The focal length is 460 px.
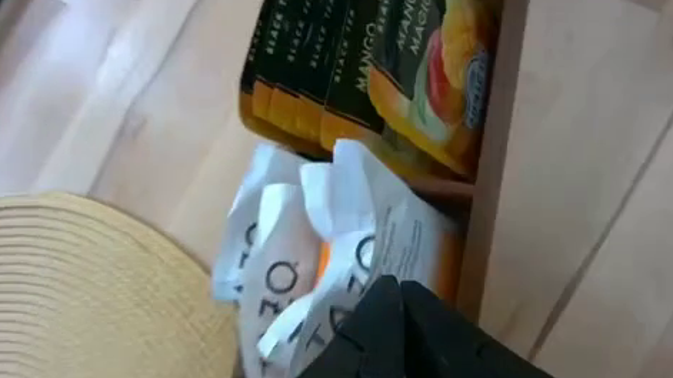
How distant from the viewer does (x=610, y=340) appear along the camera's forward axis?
167 mm

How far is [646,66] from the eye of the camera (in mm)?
183

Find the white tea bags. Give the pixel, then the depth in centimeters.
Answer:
(310,263), 13.8 centimeters

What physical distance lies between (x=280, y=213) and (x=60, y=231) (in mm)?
178

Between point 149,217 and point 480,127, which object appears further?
point 149,217

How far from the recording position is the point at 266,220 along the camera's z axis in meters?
0.141

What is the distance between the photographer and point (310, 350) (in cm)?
12.1

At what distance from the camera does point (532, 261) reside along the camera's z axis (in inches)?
7.13

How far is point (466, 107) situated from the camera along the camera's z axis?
162mm

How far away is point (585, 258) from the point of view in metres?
0.176

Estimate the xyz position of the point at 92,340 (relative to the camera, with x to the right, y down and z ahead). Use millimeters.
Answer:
(-125, 78, 237)

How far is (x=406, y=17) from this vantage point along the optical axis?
5.78 inches

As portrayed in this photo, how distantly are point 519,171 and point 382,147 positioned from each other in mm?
76

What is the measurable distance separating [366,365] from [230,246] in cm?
9.3

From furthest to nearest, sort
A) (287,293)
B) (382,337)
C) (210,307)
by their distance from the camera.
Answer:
(210,307), (287,293), (382,337)

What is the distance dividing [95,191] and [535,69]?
22.9cm

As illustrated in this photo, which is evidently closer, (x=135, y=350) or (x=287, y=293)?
(x=287, y=293)

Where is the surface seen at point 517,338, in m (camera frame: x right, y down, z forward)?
(0.072, 0.060, 0.177)
